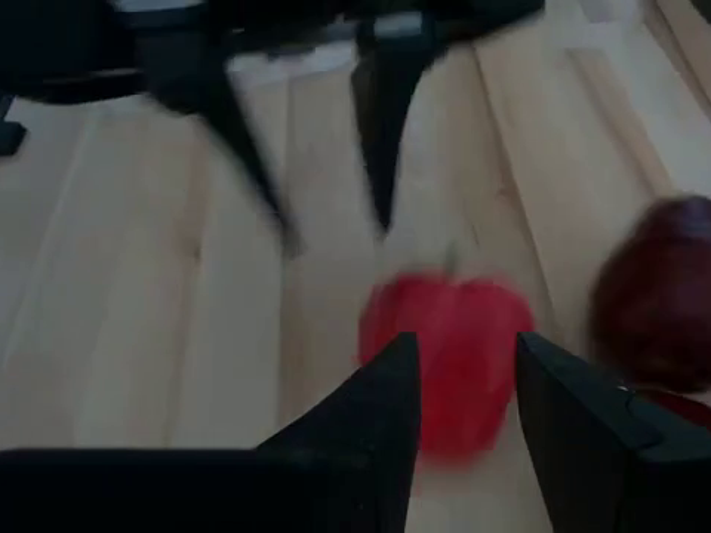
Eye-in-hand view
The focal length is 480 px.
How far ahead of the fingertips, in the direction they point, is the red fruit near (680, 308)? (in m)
0.076 m

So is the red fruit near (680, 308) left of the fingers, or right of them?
right

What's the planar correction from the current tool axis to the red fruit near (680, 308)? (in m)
right 0.089 m, then down 0.025 m

